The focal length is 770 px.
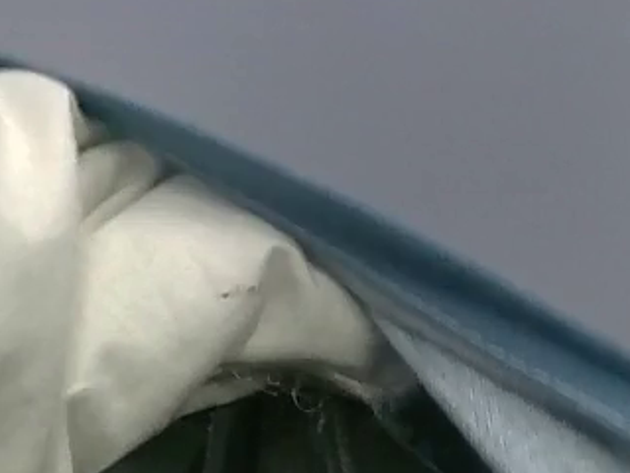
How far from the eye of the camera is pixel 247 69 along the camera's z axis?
65.6 cm

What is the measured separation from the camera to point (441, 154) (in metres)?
0.619

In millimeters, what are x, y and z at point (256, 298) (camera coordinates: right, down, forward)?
(-8, 8, 102)

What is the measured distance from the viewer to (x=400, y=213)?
2.108 feet

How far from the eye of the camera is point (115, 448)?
98 mm

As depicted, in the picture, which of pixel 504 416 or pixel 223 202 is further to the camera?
pixel 223 202

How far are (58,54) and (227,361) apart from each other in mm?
676

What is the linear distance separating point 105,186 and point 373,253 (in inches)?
1.68

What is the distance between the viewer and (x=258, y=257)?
0.338ft

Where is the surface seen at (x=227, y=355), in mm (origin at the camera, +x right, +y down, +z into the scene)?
(-12, 16, 104)

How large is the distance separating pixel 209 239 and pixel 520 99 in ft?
1.711

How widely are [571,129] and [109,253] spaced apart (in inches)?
20.87

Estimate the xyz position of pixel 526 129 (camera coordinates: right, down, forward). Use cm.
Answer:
(16.1, -8.1, 59.2)

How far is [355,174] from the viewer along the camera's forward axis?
0.648 meters

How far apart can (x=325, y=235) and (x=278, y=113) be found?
56.4cm

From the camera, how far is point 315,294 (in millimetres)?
103

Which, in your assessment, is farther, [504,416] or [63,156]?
[63,156]

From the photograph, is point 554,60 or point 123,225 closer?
point 123,225

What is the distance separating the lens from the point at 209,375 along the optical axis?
0.106m

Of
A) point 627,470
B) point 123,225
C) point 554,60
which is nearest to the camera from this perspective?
point 627,470

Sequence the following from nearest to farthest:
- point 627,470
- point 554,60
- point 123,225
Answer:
1. point 627,470
2. point 123,225
3. point 554,60

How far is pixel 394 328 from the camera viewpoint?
98mm
